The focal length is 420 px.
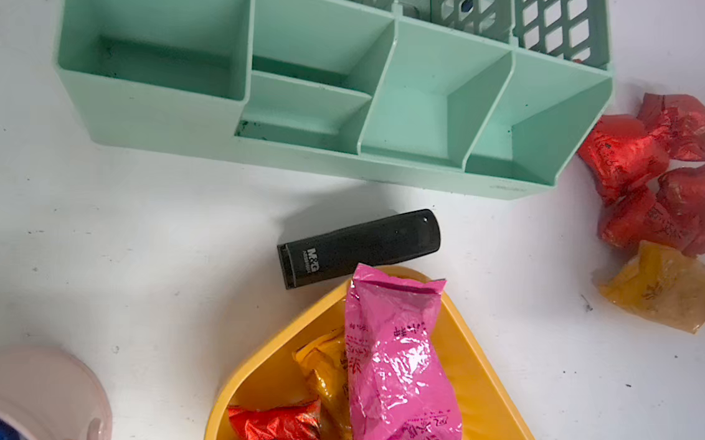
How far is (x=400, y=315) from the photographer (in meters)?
0.213

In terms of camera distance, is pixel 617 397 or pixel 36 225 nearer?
pixel 36 225

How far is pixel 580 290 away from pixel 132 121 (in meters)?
0.378

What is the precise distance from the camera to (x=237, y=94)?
219 mm

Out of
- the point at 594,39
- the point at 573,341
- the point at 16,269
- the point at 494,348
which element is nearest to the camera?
the point at 16,269

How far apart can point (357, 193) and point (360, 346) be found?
129mm

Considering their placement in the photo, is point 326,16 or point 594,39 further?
point 594,39

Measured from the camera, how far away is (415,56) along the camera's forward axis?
0.277 m

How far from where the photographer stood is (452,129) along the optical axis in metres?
0.318

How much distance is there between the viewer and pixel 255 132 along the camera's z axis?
0.906ft

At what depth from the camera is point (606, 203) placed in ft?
1.360

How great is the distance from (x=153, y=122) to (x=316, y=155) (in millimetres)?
99

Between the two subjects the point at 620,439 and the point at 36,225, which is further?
the point at 620,439

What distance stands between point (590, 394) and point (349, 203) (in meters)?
0.263

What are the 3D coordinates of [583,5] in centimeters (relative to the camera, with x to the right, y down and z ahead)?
(17.4, -15.4, 35.2)

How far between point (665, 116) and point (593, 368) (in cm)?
22.5

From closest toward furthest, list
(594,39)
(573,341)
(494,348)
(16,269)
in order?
1. (16,269)
2. (594,39)
3. (494,348)
4. (573,341)

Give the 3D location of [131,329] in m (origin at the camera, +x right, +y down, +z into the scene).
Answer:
(-0.136, 0.063, 0.240)

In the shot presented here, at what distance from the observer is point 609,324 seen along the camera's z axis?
400 mm

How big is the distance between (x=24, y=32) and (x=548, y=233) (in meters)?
0.416

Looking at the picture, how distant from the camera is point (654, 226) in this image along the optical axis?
0.389m

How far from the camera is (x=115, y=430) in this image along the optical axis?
22.8cm

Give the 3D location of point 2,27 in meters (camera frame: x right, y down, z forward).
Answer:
(-0.214, -0.110, 0.234)
